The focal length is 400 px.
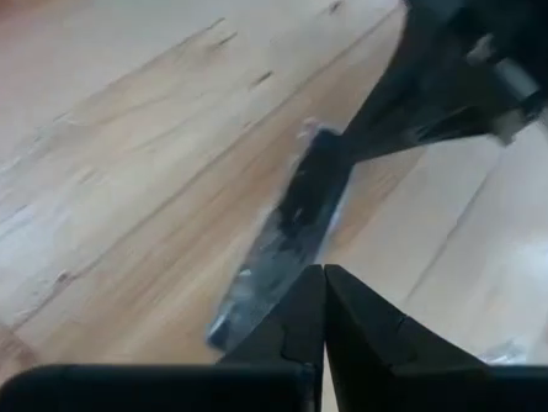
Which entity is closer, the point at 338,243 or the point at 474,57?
the point at 474,57

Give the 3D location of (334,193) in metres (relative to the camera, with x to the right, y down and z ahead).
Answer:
(0.032, -0.007, 0.210)

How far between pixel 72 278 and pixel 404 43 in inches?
6.70

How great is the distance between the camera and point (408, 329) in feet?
0.220

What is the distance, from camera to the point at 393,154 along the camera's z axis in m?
0.232

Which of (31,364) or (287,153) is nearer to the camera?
(31,364)

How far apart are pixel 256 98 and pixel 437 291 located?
0.145 meters

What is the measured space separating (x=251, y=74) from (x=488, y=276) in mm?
183

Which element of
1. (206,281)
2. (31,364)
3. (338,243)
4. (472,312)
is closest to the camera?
(31,364)

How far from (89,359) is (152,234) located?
52mm

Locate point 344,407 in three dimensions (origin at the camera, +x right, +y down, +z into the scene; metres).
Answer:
(0.015, 0.042, 0.081)

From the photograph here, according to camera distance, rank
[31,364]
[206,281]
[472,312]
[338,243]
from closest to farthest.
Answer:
[31,364]
[206,281]
[338,243]
[472,312]

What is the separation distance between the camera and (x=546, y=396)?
3.3 cm

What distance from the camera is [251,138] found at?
19.9 cm

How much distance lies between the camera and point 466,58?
0.500 feet

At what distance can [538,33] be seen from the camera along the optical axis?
0.144 m

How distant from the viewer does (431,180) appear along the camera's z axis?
0.782 feet

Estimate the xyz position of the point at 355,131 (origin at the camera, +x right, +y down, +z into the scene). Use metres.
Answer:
(0.040, -0.036, 0.194)

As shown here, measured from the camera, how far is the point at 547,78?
0.482ft

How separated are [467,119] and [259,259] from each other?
116 mm

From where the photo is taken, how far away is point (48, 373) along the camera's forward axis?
3.4 centimetres

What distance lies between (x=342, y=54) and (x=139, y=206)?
148mm

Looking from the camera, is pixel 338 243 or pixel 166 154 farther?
pixel 338 243
